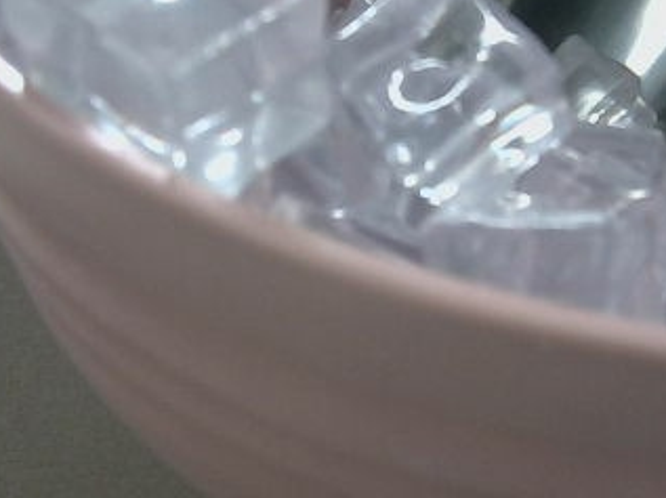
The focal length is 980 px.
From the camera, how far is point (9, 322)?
23.8 cm

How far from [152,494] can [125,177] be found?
13.4cm

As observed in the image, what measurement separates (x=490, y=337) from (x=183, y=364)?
0.129 ft

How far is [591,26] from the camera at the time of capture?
0.191m

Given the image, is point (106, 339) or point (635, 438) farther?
point (106, 339)

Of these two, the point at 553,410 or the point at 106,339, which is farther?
the point at 106,339

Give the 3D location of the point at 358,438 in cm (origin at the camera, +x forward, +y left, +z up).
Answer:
(10.3, -0.3, -2.0)

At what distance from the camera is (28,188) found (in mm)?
109

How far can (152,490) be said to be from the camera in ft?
0.705

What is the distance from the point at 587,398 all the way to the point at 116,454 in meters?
0.153

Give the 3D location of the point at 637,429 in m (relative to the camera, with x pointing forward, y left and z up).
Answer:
(0.090, -0.029, -0.017)

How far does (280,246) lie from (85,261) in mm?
30

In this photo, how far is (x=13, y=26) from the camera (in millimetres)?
135

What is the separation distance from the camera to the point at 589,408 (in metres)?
0.089

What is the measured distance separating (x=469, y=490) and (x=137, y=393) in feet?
0.145

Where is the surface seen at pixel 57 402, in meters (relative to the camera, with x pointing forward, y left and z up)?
(0.227, 0.062, -0.035)

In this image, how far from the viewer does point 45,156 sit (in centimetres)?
10.3

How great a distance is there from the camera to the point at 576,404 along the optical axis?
8.9cm

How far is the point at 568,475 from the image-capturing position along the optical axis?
0.098 m

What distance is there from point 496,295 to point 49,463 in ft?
0.522
